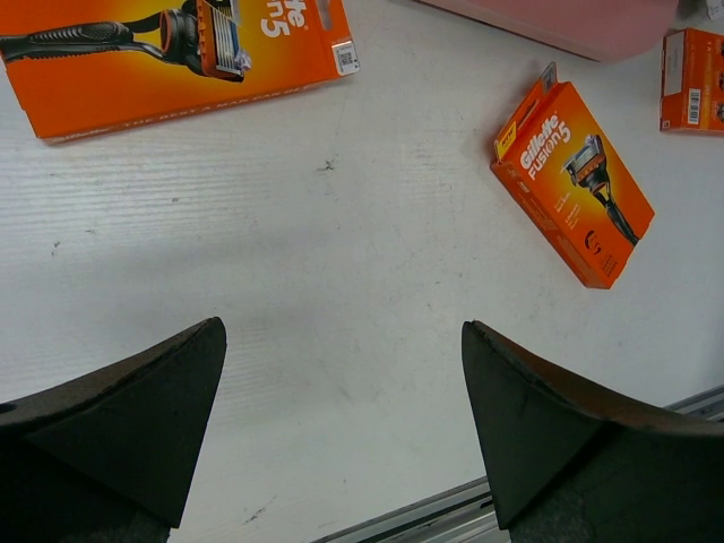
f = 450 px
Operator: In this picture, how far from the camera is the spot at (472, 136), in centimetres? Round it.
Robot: 37 centimetres
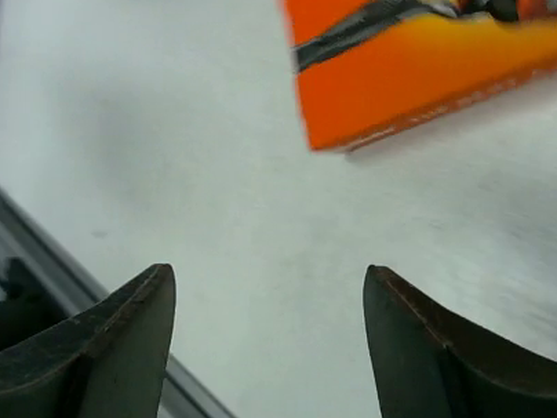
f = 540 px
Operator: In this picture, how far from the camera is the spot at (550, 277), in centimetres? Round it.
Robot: 19 centimetres
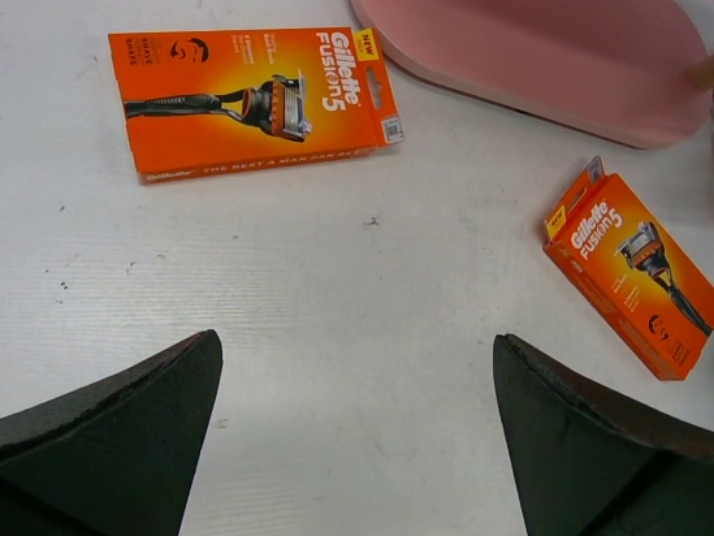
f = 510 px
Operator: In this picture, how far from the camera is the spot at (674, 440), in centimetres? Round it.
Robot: 7 centimetres
